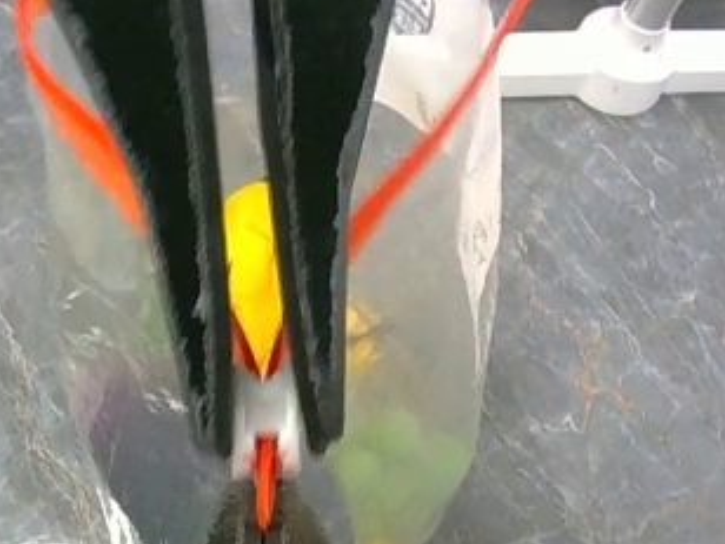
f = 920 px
1. Work out whether the point at (20, 519) or the point at (523, 436) is the more distant one.
1: the point at (523, 436)
2: the point at (20, 519)
1
2. I want to know how far the point at (511, 476) is from the camera.
1: 408 millimetres
2: 214 millimetres
1
3. Which is nearer to the camera, would you say: the point at (196, 220) or the point at (12, 392)?
1: the point at (196, 220)
2: the point at (12, 392)
1
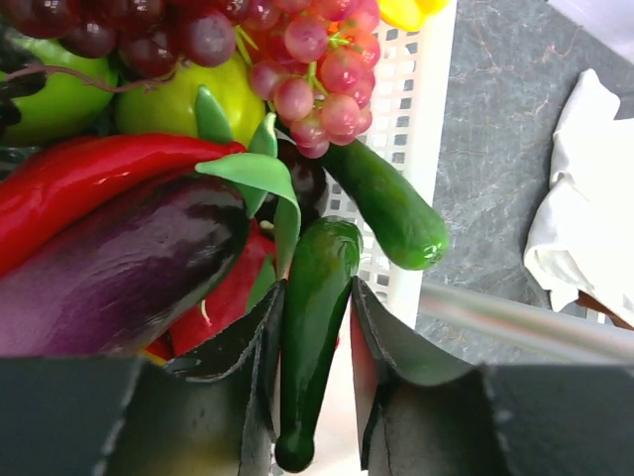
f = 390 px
4. Work out whether the point at (486, 173) or the point at (175, 172) is the more distant one.
1: the point at (175, 172)
2: the point at (486, 173)
2
5. I want to know how far the point at (320, 289) is from the camera.
1: 206 millimetres
2: 129 millimetres
3: 331 millimetres
2
6. Which is nearer to the camera, would you say: the point at (188, 212) or the point at (3, 318)?
1: the point at (188, 212)
2: the point at (3, 318)
2
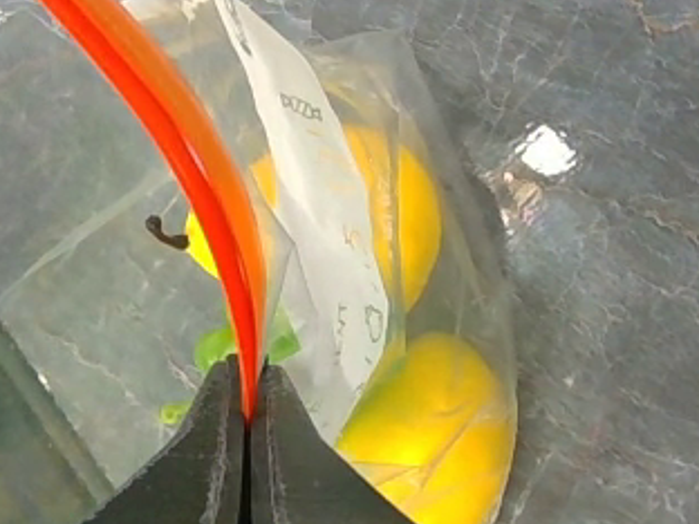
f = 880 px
7. Work out whether the point at (59, 303) or the point at (648, 381) is the more distant one.
1: the point at (648, 381)
2: the point at (59, 303)
2
8. I want to know how far the point at (301, 3) is from the camera.
1: 762 millimetres
2: 359 millimetres
2
9. Which is nearer to the camera, would you say: the point at (66, 90) or the point at (574, 478)?
1: the point at (574, 478)
2: the point at (66, 90)
1
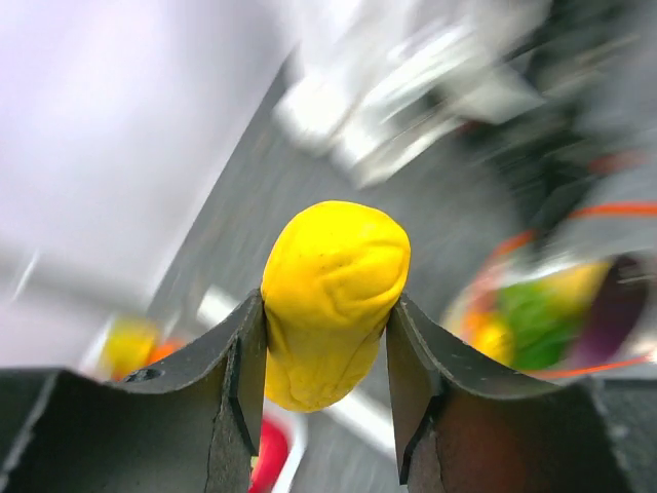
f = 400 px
10. Work out whether the point at (71, 338) or the point at (602, 176) is the more distant one.
1: the point at (71, 338)
2: the point at (602, 176)
1
11. I want to know how far the point at (315, 44) is from the camera.
1: 1036 millimetres
2: 566 millimetres
2
12. Which is nearer to the camera, would you say: the point at (117, 92) or the point at (182, 248)?
1: the point at (182, 248)
2: the point at (117, 92)
2
